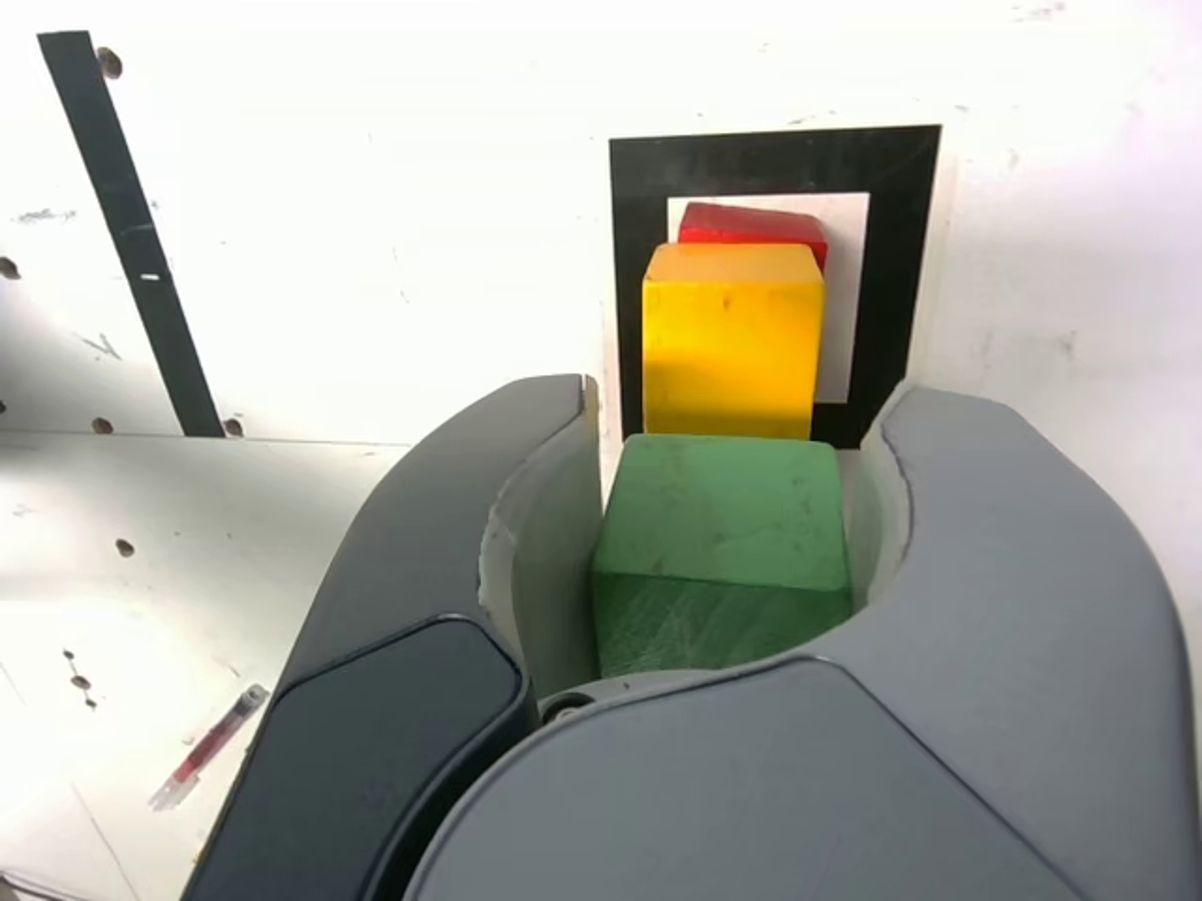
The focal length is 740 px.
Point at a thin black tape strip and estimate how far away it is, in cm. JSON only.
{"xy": [68, 55], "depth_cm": 24.4}
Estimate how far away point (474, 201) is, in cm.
24.4
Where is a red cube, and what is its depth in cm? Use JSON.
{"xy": [710, 224], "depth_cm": 20.6}
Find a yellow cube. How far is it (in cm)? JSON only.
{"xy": [733, 310], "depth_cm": 16.4}
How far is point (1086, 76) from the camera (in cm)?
19.9
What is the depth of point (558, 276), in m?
0.251
